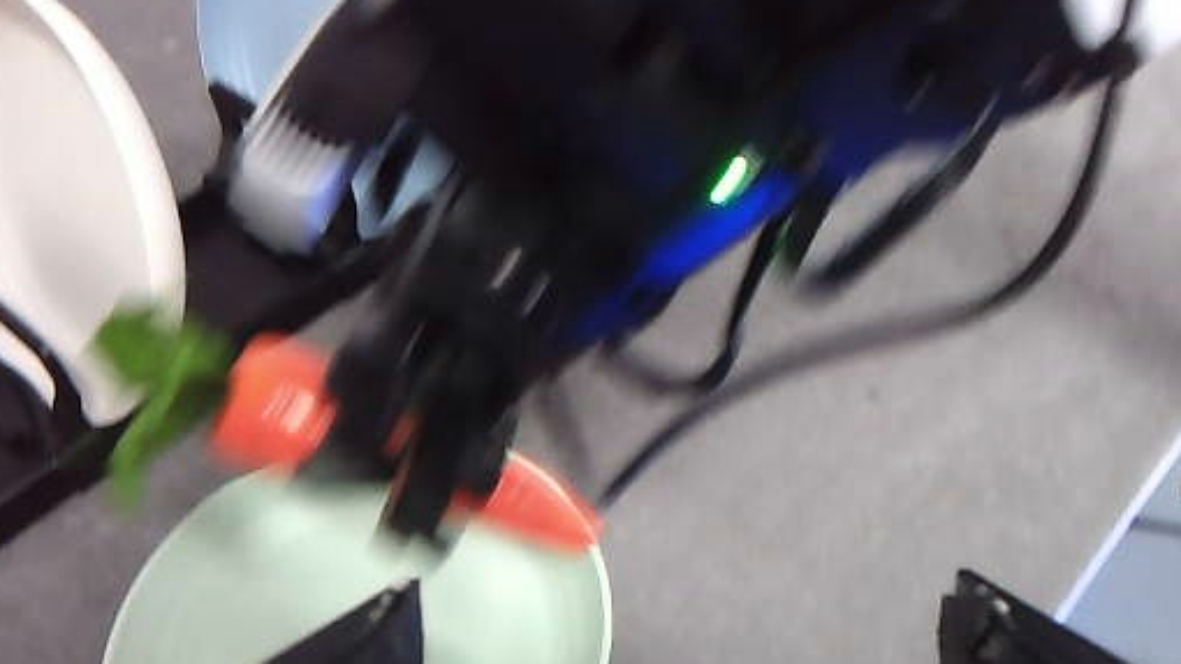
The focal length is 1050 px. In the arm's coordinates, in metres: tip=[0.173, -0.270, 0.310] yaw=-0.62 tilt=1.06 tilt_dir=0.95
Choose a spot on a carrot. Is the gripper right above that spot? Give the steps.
Carrot: pixel (302, 410)
Where the gripper would land: below the picture
Offset right in the picture ~ -0.109 m
Offset up in the picture ~ 0.125 m
Picture right, in the arm's axes = (cos(yaw), sin(yaw)) = (cos(-0.62), sin(-0.62)) = (0.814, -0.581)
Picture up, in the arm's axes = (-sin(yaw), cos(yaw)) = (0.581, 0.814)
Move = offset right * picture right + offset up * picture up = -0.109 * (0.814, -0.581) + 0.125 * (0.581, 0.814) = (-0.016, 0.165) m
New position = tip + move = (0.173, -0.270) + (-0.016, 0.165) = (0.157, -0.105) m
Distance to move = sqrt((-0.016)**2 + 0.165**2) = 0.166 m
Lined up (within 0.02 m)? 0.166 >= 0.02, so no
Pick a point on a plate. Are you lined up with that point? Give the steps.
Plate: pixel (482, 653)
Where the gripper would land: below the picture
Offset right in the picture ~ -0.087 m
Offset up in the picture ~ 0.141 m
Picture right, in the arm's axes = (cos(yaw), sin(yaw)) = (cos(-0.62), sin(-0.62)) = (0.814, -0.581)
Picture up, in the arm's axes = (-sin(yaw), cos(yaw)) = (0.581, 0.814)
Move = offset right * picture right + offset up * picture up = -0.087 * (0.814, -0.581) + 0.141 * (0.581, 0.814) = (0.011, 0.165) m
New position = tip + move = (0.173, -0.270) + (0.011, 0.165) = (0.184, -0.105) m
Distance to move = sqrt(0.011**2 + 0.165**2) = 0.165 m
Lined up (within 0.02 m)? 0.165 >= 0.02, so no
